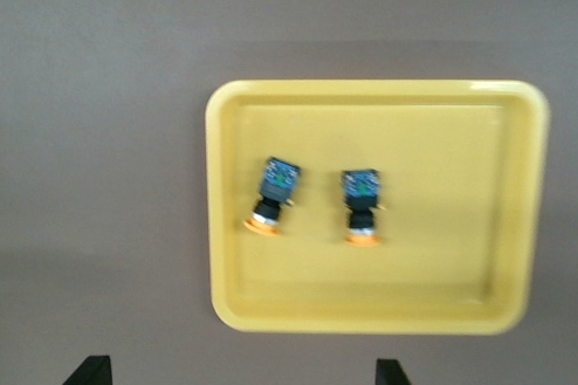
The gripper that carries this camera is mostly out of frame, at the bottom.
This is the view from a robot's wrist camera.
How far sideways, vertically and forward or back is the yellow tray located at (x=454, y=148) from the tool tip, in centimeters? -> right: 19.7 cm, then up: 8.3 cm, then forward: 31.9 cm
